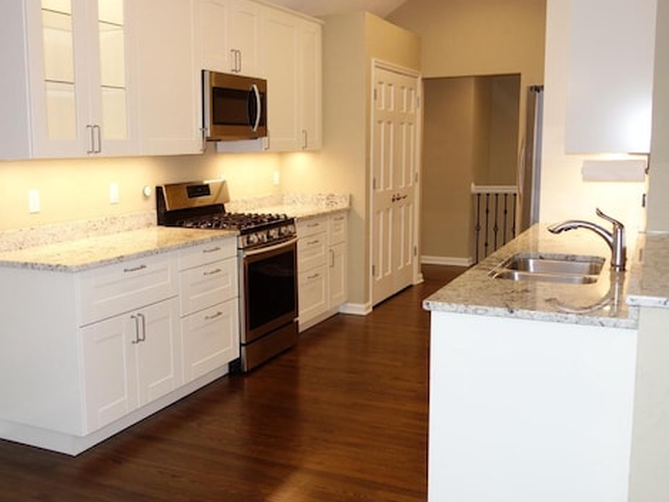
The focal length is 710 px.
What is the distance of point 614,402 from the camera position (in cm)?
224

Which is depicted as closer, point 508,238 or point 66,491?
point 66,491

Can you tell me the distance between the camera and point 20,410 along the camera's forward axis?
3.34 m

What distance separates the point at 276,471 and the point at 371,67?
3.78 m

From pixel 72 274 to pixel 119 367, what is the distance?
0.57 metres

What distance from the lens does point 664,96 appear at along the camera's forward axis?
11.2 ft

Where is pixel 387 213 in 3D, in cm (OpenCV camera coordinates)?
(48, -35, 652)

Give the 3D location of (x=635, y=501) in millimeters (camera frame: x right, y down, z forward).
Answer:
(914, 762, 2232)

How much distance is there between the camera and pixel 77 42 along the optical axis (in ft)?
11.0

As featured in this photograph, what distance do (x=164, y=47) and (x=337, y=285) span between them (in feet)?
8.56

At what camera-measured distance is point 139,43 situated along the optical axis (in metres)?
3.79

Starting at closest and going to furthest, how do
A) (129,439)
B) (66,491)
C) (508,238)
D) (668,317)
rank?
1. (668,317)
2. (66,491)
3. (129,439)
4. (508,238)

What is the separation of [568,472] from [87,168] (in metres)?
2.97

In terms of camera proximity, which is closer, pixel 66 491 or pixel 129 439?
pixel 66 491

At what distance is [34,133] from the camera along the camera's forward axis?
3.16 meters

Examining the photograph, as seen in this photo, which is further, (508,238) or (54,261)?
(508,238)

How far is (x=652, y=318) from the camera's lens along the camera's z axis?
2129 millimetres

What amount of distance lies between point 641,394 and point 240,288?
2706 mm

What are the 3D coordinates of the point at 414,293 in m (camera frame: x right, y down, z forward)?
(0.77, 0.41, 6.95)

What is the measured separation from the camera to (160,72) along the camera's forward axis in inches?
156

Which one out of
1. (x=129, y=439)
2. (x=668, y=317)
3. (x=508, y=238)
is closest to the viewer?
(x=668, y=317)

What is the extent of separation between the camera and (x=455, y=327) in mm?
2382

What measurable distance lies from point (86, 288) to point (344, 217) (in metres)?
3.10
